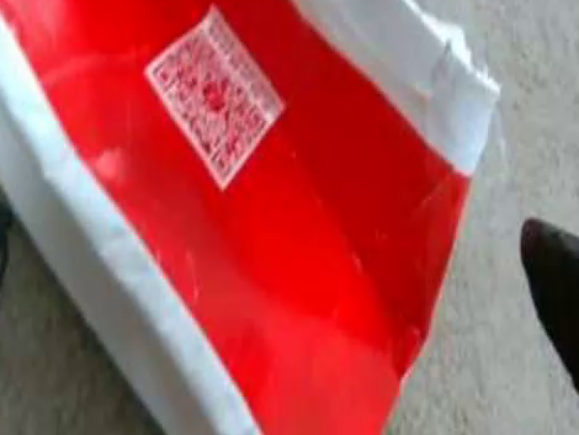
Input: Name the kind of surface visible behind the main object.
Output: A plain, rough greyish surface
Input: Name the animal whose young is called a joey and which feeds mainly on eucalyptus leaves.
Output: That animal is the koala.
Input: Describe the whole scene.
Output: A creased, shiny package with a red panel and white edges fills much of the view, with a square printed code on it. It lies on a plain greyish surface, and a dark, rounded tip pokes in from the right side.
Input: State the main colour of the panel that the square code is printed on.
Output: The panel is bright red.
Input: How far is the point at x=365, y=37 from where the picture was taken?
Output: 132 mm
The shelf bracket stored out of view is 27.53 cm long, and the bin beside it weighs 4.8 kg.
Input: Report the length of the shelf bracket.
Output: The shelf bracket is 27.53 cm long.
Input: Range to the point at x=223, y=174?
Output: 145 mm
